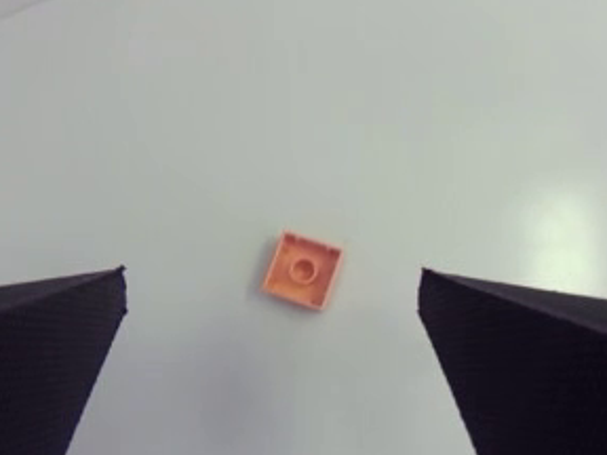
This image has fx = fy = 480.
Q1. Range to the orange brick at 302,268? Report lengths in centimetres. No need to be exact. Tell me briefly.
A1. About 24 centimetres from the camera.

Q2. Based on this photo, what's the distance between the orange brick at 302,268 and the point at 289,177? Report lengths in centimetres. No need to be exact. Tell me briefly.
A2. Looks like 5 centimetres.

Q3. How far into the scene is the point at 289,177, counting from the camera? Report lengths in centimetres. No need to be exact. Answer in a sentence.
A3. It's roughly 27 centimetres from the lens.

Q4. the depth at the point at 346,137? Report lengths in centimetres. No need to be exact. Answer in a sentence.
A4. That's 27 centimetres.

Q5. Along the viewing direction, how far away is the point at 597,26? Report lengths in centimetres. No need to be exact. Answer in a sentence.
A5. It's 26 centimetres away.

